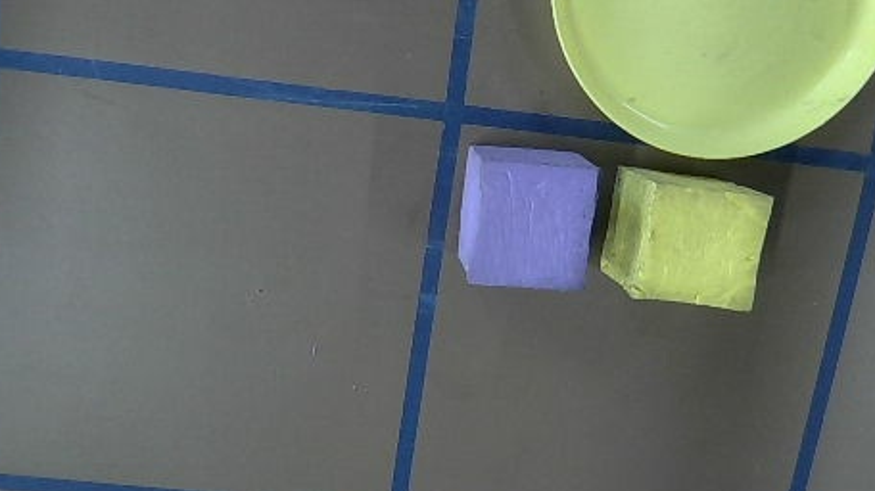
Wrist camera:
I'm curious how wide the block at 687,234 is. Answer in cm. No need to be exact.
approx. 8 centimeters
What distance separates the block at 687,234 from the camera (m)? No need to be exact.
approx. 0.44 meters
